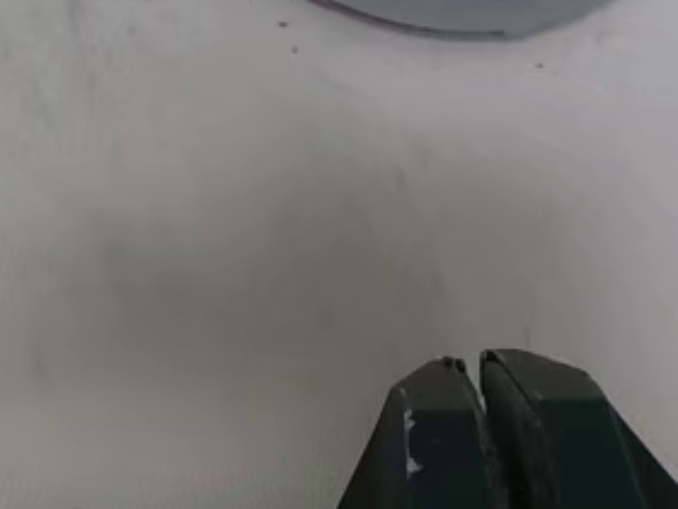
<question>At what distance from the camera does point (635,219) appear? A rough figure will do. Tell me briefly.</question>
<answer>It's roughly 6 inches from the lens.</answer>
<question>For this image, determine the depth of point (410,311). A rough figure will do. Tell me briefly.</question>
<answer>It's about 5 inches away.</answer>
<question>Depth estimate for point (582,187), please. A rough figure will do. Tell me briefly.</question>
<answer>I'd estimate 6 inches.</answer>
